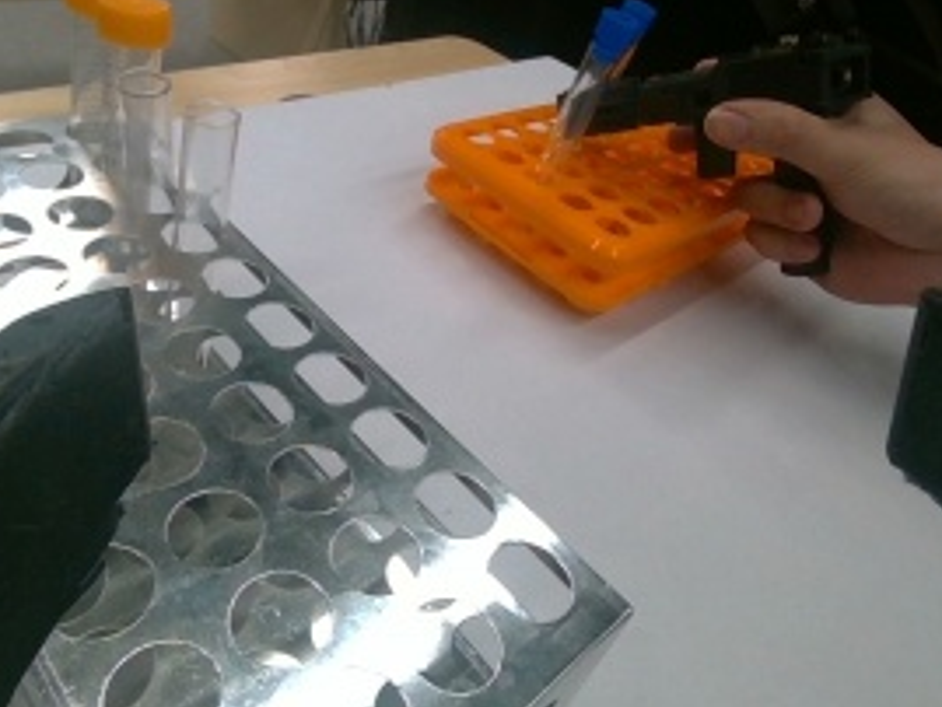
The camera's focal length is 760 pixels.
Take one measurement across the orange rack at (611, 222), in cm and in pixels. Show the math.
Physical size ~ 13.4 cm
Edges: (484, 118), (691, 267)
Apparent size = sqrt((691 - 484)**2 + (267 - 118)**2) = 255 px
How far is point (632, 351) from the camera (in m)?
0.356
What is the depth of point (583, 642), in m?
0.152
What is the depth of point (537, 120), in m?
0.435
